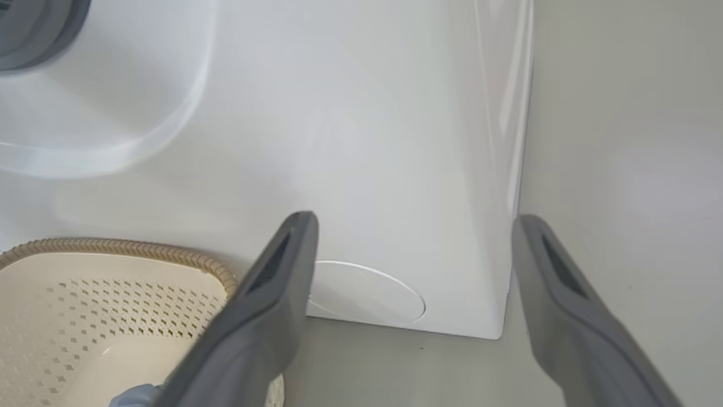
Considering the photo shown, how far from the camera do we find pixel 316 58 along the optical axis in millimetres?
203

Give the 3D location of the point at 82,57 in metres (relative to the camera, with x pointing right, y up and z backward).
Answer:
(-0.157, 0.082, -0.277)

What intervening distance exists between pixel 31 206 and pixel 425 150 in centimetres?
35.7

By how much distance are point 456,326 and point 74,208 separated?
31.1 centimetres

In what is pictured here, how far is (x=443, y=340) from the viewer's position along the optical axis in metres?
0.424

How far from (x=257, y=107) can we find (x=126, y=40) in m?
0.083

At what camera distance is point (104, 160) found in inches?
13.22

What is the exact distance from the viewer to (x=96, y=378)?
0.519m

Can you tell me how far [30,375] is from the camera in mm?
488

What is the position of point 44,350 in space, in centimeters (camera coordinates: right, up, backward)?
(-30.1, -13.9, -49.6)

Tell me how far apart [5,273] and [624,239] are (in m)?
0.553

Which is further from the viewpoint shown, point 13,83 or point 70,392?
point 70,392

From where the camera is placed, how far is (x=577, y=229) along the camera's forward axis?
0.452 metres

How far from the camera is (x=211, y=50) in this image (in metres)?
0.218

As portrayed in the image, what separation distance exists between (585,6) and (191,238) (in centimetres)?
62.2

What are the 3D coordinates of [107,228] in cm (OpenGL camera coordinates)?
(-20.4, -1.9, -41.1)

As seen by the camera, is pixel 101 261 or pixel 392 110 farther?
pixel 101 261

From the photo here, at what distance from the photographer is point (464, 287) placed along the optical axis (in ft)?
1.079

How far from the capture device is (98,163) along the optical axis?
13.36 inches

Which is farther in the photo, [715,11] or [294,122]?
[715,11]

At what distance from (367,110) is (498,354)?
0.269 meters

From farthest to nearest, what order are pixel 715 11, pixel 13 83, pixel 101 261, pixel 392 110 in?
1. pixel 715 11
2. pixel 101 261
3. pixel 13 83
4. pixel 392 110

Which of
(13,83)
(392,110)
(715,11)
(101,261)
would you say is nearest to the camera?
(392,110)
